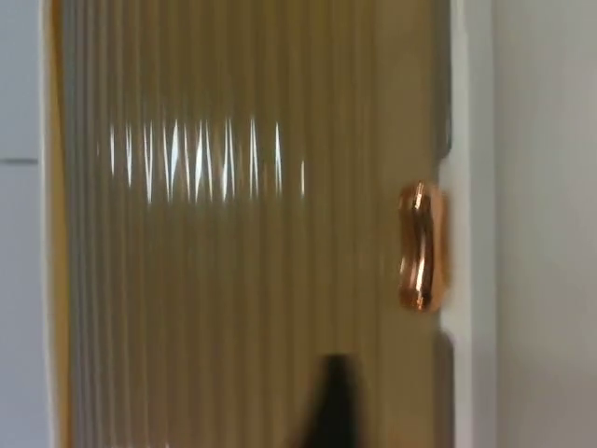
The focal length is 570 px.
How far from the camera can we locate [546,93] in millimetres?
252

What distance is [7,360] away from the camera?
1.718ft

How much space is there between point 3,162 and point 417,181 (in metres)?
0.418

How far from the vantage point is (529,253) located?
0.826ft

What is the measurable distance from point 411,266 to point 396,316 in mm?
21

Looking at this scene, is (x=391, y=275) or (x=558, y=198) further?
(x=558, y=198)

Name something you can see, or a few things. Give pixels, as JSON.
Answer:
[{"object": "ribbed lid", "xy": [242, 233]}]

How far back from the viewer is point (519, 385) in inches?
10.08

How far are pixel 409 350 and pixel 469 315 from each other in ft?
0.086

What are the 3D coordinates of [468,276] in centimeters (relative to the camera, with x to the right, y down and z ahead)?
(6.3, 1.6, 21.5)

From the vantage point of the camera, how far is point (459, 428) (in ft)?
0.740

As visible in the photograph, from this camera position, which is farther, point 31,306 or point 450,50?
point 31,306

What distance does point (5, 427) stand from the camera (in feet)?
1.742

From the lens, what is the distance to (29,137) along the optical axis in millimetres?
501

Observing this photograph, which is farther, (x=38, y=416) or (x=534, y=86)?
(x=38, y=416)

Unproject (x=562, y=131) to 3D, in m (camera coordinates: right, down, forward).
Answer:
(0.117, -0.046, 0.259)

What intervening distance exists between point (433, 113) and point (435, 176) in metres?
0.023

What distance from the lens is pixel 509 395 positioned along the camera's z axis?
256 millimetres
